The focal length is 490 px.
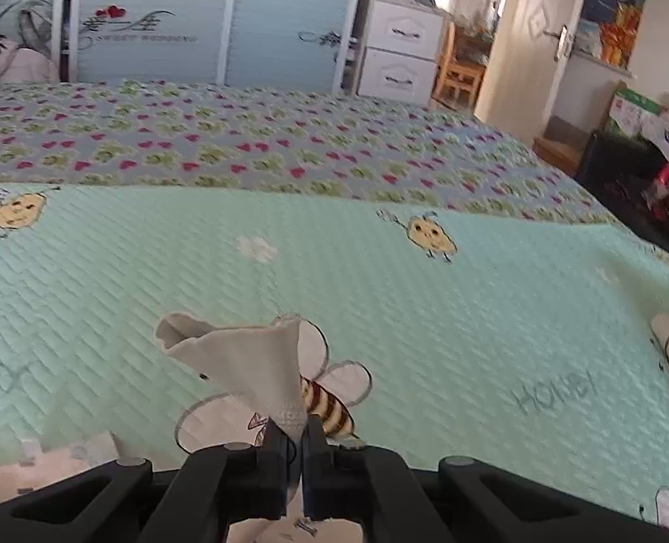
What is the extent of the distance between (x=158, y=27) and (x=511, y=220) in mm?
1725

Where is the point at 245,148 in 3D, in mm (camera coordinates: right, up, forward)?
(-158, 225, 860)

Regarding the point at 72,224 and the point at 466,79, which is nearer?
the point at 72,224

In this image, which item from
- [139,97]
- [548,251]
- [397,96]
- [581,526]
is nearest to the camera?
[581,526]

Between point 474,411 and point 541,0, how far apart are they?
2701 mm

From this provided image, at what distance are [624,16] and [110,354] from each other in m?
2.694

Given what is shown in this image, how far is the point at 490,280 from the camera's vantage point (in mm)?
622

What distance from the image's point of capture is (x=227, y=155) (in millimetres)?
816

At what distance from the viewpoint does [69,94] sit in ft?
3.355

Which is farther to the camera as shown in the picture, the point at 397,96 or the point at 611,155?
the point at 397,96

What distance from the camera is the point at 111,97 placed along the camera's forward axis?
102.7 cm

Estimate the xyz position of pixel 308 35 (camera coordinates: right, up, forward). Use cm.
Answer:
(-9.8, 106.0, 200.8)

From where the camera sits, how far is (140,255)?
20.16 inches

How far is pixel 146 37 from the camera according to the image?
1.811 m

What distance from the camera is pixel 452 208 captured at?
802 mm

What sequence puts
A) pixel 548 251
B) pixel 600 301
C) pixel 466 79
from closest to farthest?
1. pixel 600 301
2. pixel 548 251
3. pixel 466 79

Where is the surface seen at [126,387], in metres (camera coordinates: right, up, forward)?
(-0.166, -0.092, 0.358)

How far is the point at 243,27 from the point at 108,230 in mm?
1711

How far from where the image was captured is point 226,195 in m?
0.671

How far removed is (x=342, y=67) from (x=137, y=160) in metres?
1.623

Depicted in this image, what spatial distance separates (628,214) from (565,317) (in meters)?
1.195

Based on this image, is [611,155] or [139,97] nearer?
[139,97]

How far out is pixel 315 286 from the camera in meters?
0.529
